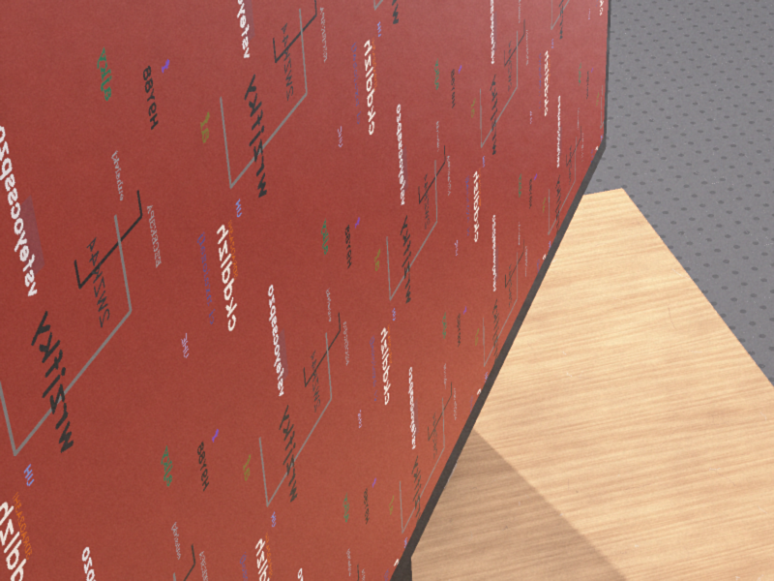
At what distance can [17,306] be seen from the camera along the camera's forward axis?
29.2 cm

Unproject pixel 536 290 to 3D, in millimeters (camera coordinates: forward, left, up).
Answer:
(707, -65, 0)

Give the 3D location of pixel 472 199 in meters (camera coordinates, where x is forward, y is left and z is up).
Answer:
(0.580, -0.030, 0.032)

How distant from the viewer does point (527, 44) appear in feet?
2.038

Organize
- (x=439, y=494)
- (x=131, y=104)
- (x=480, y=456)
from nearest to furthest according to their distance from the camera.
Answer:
(x=131, y=104) < (x=439, y=494) < (x=480, y=456)

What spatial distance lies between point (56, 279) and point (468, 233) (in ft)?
0.960

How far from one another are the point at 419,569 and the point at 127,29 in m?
0.508

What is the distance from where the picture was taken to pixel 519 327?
2.250 ft

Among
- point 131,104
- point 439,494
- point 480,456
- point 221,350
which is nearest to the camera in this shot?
point 131,104

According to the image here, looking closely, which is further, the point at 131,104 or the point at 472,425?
the point at 472,425

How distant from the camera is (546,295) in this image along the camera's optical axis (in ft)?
3.170

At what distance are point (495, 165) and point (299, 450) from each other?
7.54 inches

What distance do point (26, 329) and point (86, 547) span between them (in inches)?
2.30

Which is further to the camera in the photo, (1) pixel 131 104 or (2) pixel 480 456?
(2) pixel 480 456

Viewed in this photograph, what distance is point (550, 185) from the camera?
69.9 centimetres

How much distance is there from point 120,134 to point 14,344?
5.0 cm

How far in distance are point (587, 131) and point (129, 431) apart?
1.476 ft

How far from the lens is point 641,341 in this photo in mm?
925

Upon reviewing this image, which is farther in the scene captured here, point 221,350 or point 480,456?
point 480,456

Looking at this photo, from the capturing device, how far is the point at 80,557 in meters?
0.332

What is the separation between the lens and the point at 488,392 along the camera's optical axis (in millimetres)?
651

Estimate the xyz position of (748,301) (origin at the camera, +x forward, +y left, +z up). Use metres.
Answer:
(2.496, -0.551, -0.017)

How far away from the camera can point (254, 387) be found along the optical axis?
16.08 inches
